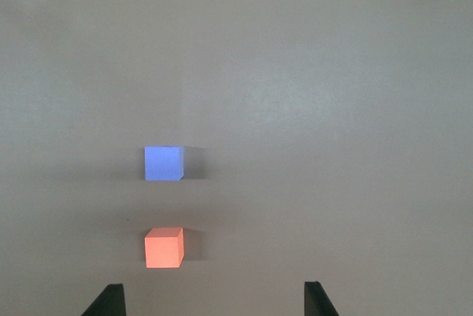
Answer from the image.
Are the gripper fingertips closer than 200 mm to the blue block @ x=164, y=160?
nope
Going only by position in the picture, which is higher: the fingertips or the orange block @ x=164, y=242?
the orange block @ x=164, y=242
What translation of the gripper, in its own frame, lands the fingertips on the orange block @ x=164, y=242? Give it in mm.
118 mm left; 108 mm down; 396 mm forward
